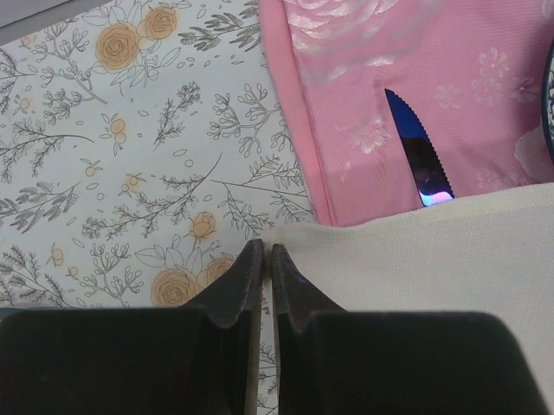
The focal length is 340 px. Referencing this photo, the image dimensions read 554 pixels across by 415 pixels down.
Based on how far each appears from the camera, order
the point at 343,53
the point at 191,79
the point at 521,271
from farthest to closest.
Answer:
the point at 191,79, the point at 343,53, the point at 521,271

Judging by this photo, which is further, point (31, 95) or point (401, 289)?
point (31, 95)

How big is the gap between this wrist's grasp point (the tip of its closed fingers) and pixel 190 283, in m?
0.121

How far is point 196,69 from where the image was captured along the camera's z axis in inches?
10.06

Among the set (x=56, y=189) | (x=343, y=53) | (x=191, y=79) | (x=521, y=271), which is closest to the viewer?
(x=521, y=271)

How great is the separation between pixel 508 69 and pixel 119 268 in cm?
30.1

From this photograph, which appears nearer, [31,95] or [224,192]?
[224,192]

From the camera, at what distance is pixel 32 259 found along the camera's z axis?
279 mm

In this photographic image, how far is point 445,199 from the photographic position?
8.37 inches

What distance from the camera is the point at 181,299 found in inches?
9.86

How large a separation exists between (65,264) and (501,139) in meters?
0.327

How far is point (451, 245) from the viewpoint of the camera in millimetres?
199

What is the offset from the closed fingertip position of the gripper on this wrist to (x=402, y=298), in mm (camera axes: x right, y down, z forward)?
(79, 34, 49)

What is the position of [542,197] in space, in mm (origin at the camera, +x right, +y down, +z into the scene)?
(157, -8, 194)

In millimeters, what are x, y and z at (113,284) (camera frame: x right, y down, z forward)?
(-122, 57, 262)

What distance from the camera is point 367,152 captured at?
22.1 centimetres

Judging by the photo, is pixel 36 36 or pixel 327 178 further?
pixel 36 36

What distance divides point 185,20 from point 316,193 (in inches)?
6.64

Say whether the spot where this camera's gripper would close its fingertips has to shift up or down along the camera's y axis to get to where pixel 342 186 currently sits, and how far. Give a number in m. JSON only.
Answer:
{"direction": "up", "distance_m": 0.034}

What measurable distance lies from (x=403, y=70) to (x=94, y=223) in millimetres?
253

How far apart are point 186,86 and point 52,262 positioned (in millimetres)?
179

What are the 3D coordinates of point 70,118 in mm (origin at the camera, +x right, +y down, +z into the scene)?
(-164, -76, 276)

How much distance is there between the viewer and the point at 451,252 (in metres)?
0.199

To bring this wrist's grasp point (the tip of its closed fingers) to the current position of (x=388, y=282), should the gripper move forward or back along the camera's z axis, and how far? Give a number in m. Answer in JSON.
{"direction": "forward", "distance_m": 0.051}

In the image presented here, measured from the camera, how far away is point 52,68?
28.2 centimetres

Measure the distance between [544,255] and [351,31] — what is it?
18.1cm

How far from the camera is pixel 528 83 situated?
0.205 metres
